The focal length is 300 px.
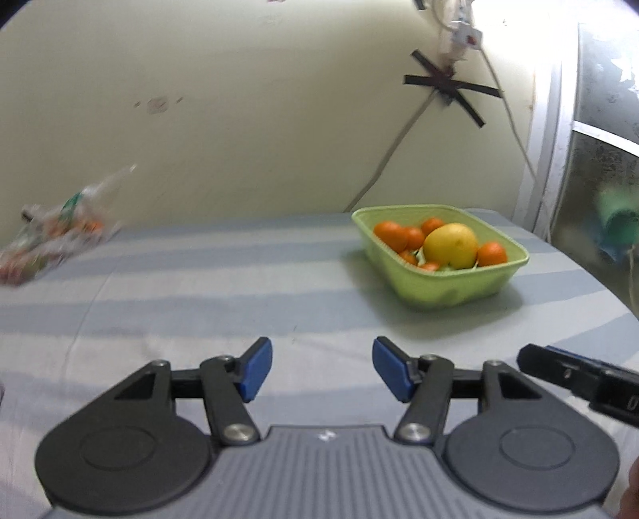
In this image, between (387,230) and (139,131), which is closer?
(387,230)

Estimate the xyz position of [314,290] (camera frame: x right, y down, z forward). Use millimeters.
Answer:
(-13, 17, 312)

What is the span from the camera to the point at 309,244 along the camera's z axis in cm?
40.6

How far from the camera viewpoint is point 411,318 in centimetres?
27.6

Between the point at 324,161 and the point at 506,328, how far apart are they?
38.5 cm

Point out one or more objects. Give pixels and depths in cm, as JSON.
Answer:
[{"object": "yellow citrus fruit", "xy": [451, 244], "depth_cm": 28.8}, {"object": "green basket", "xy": [451, 286], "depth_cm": 25.4}, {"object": "striped blue-grey tablecloth", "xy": [200, 288], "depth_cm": 30.9}]

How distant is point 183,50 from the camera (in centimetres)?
33.1

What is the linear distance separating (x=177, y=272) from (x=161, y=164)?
228 mm

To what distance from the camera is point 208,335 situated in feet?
0.81

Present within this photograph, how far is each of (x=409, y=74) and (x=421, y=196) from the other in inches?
9.45

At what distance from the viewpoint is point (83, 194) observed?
37.8cm

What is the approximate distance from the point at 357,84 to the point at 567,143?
0.47 m

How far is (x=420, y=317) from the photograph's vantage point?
0.28m

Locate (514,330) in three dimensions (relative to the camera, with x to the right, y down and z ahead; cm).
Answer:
(19.0, 5.7, 25.6)

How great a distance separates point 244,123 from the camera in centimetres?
42.5

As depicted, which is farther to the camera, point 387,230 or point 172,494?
point 387,230

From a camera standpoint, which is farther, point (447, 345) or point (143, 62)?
point (143, 62)

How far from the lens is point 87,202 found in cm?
38.6
